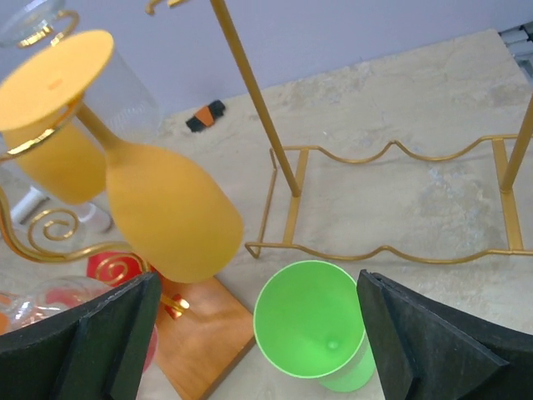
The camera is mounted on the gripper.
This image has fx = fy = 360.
Centering the tool tip on the wooden block calls for a sideways translation of 2.6 inches left.
Ignoring sideways offset, the wooden block is ahead of the fingertips along the gripper's pointing direction by 3.7 inches.
